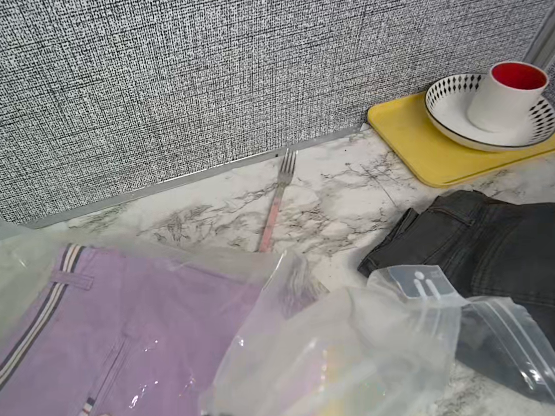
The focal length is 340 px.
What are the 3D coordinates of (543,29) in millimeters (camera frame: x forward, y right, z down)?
(790, 492, -314)

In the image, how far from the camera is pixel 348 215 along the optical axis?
56.5cm

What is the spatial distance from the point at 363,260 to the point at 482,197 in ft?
0.609

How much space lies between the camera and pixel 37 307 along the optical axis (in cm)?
29.1

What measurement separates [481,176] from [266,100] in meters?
0.372

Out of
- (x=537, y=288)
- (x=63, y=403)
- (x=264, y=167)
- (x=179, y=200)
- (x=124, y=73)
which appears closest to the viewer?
(x=63, y=403)

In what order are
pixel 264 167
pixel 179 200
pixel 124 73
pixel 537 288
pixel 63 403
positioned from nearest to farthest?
pixel 63 403 → pixel 537 288 → pixel 124 73 → pixel 179 200 → pixel 264 167

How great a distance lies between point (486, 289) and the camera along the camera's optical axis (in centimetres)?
42.2

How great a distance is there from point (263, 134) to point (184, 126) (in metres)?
0.155

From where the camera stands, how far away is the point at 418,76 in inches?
28.88

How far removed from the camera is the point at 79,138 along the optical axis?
0.496 m

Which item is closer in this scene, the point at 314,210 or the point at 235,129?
the point at 314,210

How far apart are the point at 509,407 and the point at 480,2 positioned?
23.80 inches

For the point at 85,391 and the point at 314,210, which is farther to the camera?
the point at 314,210

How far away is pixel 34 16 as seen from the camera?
38.5 cm

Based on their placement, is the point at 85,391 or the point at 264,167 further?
the point at 264,167

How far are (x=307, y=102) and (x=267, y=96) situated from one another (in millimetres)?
84

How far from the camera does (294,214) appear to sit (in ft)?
1.826

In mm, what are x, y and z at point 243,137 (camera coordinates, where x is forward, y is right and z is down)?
(636, -68, -120)

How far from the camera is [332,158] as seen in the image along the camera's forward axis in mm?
644

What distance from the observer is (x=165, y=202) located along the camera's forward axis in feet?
1.802

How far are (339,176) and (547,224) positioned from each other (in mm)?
271

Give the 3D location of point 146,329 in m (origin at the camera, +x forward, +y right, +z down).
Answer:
(0.290, -0.123, 0.107)
